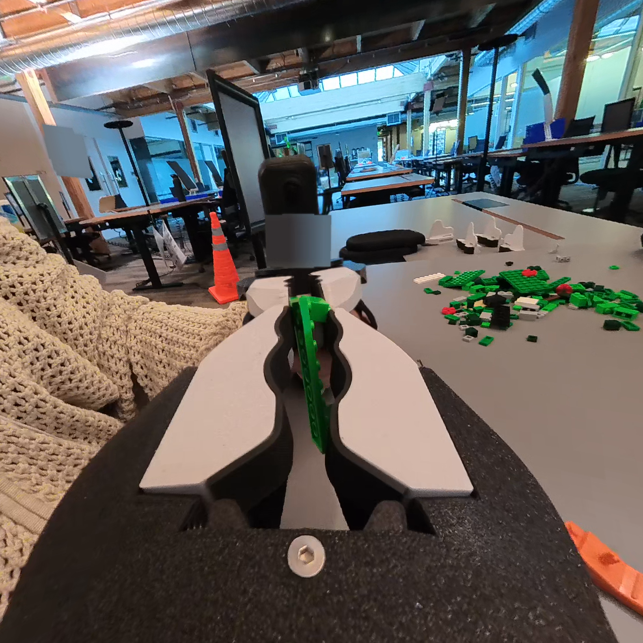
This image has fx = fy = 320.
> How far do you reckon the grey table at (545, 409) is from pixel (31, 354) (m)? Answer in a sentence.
distance from the grey table at (545, 409) to pixel (31, 354) is roughly 0.391 m
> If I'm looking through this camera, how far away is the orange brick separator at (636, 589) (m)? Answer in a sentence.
The orange brick separator at (636, 589) has a depth from the camera of 0.131 m.
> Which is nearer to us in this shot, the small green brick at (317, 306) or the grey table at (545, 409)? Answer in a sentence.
Comparing the small green brick at (317, 306) and the grey table at (545, 409), the smaller distance from the camera belongs to the small green brick.
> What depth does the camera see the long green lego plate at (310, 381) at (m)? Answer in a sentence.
Measured from the camera, the long green lego plate at (310, 381) is 0.130 m away.
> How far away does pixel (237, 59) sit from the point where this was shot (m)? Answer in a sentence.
Pixel (237, 59) appears at a camera distance of 4.444 m.
